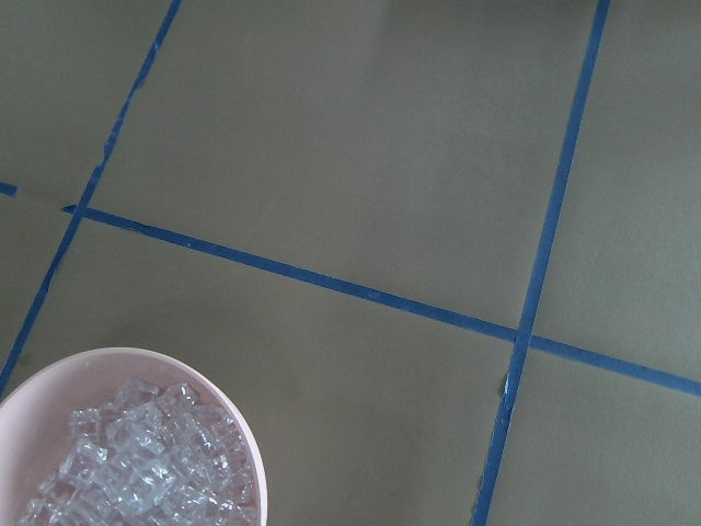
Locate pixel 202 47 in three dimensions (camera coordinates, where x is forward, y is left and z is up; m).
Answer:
(0.497, 0.147, 0.210)

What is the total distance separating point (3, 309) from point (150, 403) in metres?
0.190

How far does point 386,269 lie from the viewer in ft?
1.376

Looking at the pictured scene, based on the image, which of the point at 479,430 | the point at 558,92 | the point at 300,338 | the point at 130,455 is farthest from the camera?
the point at 558,92

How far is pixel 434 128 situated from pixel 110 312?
324mm

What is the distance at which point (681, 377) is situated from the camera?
374 mm

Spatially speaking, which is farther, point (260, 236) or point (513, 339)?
point (260, 236)

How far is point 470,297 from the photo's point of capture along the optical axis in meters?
0.406

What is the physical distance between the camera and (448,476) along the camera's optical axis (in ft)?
1.229

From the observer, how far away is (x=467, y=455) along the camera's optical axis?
14.83 inches

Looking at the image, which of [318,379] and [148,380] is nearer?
[148,380]

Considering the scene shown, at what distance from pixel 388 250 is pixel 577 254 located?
5.95 inches

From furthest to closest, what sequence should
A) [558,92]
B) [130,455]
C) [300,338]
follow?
1. [558,92]
2. [300,338]
3. [130,455]

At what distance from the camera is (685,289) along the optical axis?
15.31 inches

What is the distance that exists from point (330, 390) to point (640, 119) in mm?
343

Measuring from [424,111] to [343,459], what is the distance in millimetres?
301

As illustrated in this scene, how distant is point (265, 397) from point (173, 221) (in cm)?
17.6

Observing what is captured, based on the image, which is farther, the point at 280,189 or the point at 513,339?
the point at 280,189

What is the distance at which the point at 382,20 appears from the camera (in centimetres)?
48.1

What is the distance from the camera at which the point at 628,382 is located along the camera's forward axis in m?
0.377

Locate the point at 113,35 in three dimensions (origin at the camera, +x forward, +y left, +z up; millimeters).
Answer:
(513, 242, 229)

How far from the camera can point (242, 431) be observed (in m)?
0.311

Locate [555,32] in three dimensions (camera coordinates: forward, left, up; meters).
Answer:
(0.457, -0.184, 0.207)
